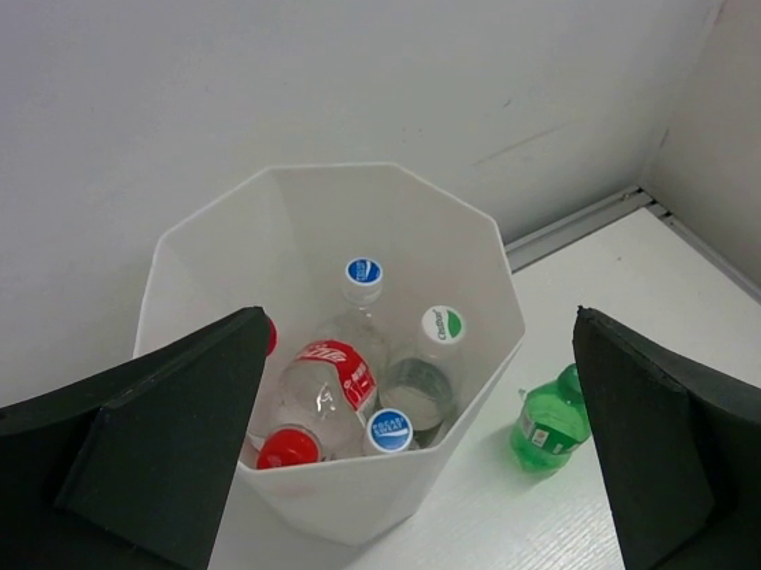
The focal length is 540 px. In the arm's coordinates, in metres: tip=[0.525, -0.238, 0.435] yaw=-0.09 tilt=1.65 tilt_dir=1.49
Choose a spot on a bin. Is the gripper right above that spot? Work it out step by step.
Bin: at (354, 507)
Spot straight below the gripper: below the image
Error right in the image: about -0.029 m
Error up in the image: about 0.032 m
Image right, in the arm's axes = (cos(yaw), sin(yaw)) = (cos(-0.09), sin(-0.09)) = (0.996, -0.090)
Image up, in the arm's axes = (-sin(yaw), cos(yaw)) = (0.090, 0.996)
Move = error right * image right + error up * image up = -0.029 * (0.996, -0.090) + 0.032 * (0.090, 0.996) = (-0.026, 0.034) m
Goal = tip + move = (0.525, -0.238) + (-0.026, 0.034) = (0.499, -0.204) m
Length of the move = sqrt((-0.026)^2 + 0.034^2) = 0.043 m
Lined up (within 0.02 m)? 0.043 >= 0.02, so no
